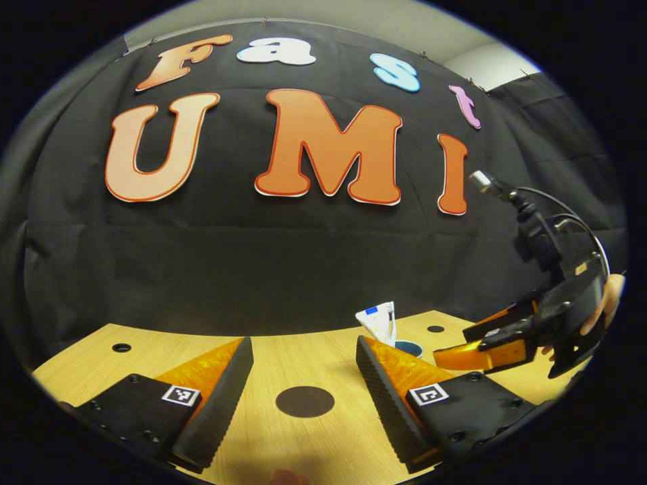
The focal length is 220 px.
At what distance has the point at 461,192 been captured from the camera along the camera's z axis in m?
0.636

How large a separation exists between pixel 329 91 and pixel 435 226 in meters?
0.548

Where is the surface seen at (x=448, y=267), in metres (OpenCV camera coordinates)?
(0.460, 0.097, 0.691)

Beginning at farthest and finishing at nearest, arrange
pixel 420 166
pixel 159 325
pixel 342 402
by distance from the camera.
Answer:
pixel 420 166
pixel 159 325
pixel 342 402

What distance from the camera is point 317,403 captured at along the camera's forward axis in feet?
1.004

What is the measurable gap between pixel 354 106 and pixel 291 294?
0.588 metres

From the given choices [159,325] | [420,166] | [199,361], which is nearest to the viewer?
[199,361]

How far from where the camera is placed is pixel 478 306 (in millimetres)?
798

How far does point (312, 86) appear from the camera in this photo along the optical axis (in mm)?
428

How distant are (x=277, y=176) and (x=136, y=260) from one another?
0.412 m

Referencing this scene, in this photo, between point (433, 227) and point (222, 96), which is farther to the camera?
point (433, 227)

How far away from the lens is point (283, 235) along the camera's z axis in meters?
0.484

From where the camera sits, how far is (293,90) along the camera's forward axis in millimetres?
413

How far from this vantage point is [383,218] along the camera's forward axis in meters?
0.561

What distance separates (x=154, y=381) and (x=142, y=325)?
1.934 feet

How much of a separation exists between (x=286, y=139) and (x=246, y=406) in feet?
2.099

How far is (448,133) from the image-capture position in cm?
57.3

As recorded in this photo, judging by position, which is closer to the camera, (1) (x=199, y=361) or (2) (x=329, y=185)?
(1) (x=199, y=361)

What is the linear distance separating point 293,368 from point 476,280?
0.826 meters

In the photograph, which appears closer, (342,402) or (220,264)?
(342,402)

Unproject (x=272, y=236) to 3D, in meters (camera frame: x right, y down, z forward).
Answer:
(-0.114, -0.015, 0.476)

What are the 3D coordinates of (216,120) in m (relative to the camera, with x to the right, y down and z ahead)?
(-0.234, -0.322, 0.376)

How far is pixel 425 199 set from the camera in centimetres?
59.3
